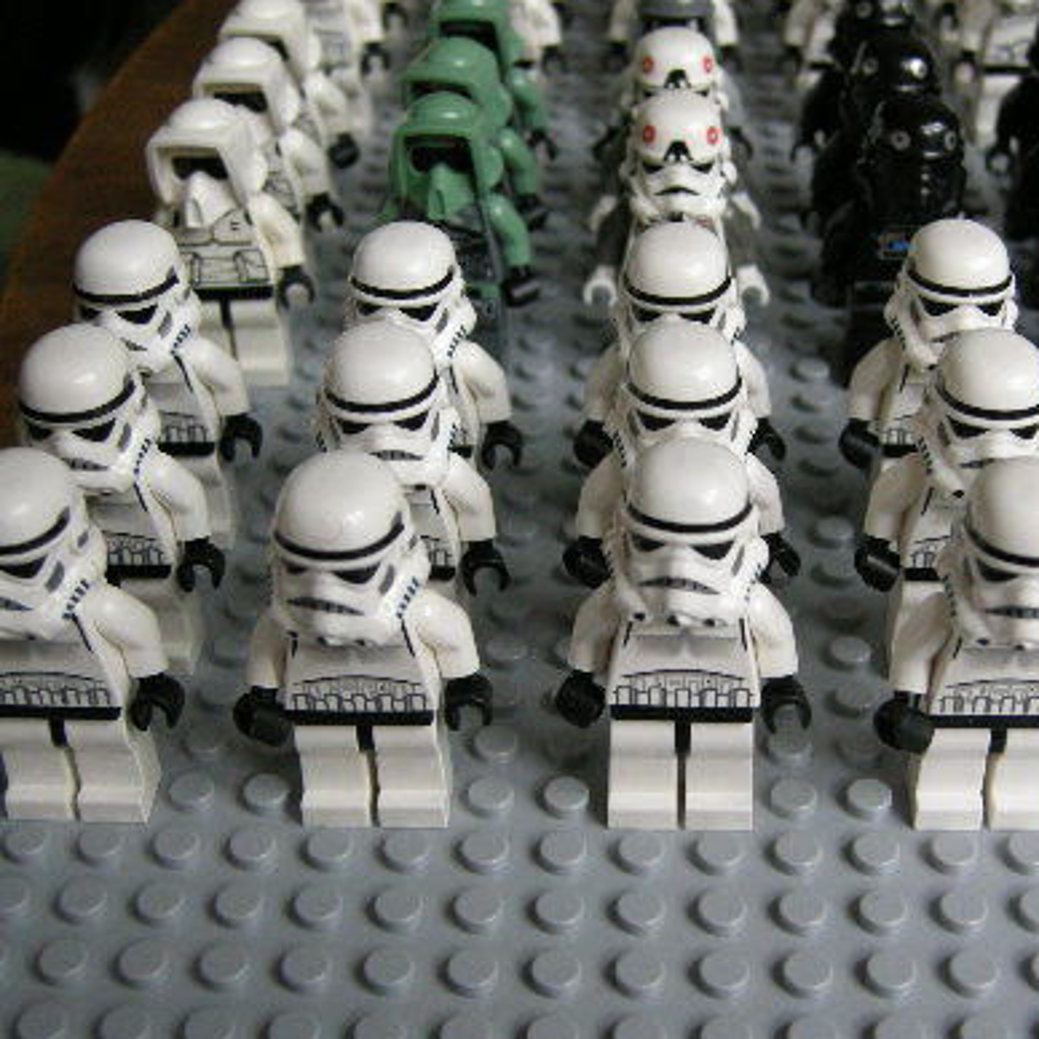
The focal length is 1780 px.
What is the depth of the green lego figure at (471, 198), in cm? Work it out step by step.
Opposite edges: (431, 92), (508, 305)
True size ≈ 3.2 cm
Apparent size = √((508 − 431)² + (305 − 92)²) = 226 px
Distance = focal length × true size ÷ apparent size = 1780 × 3.2 ÷ 226 = 25.2 cm
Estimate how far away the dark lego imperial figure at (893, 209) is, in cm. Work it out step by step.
Opposite edges: (954, 113), (838, 373)
True size ≈ 4.0 cm
Apparent size = √((954 − 838)² + (373 − 113)²) = 285 px
Distance = focal length × true size ÷ apparent size = 1780 × 4.0 ÷ 285 = 25.0 cm
